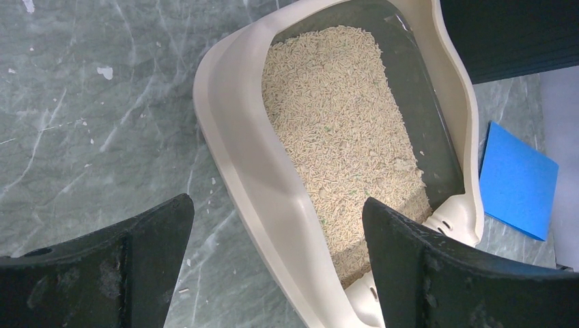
I need to know: is point column 191, row 165 nearer the camera than point column 130, row 292 is? (yes/no)
No
Tell me the depth offset from point column 315, row 288 to point column 316, row 149. A rough figure will do.
9cm
Point column 161, row 127 is how far from the camera? A rough figure will do.
28cm
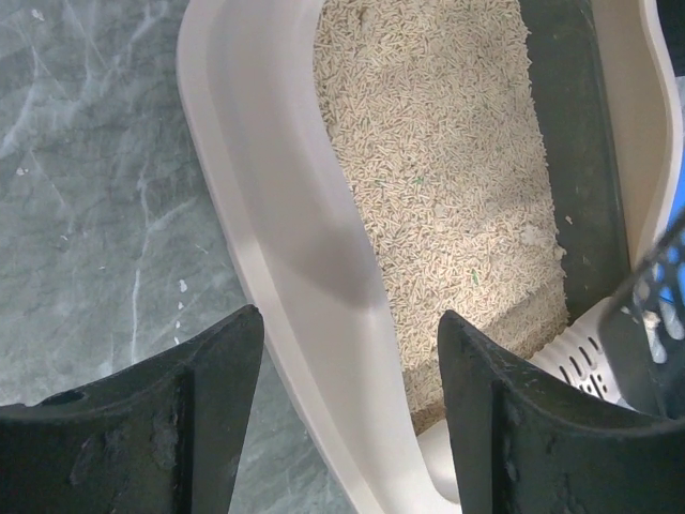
I need to know: is point column 597, row 150 nearer the camera than point column 302, row 214 is? (yes/no)
No
Tell me the depth offset from point column 206, row 454 to point column 118, row 266. A rough figure will do.
14cm
Point column 612, row 78 is how far from the camera? A rough figure will do.
30cm
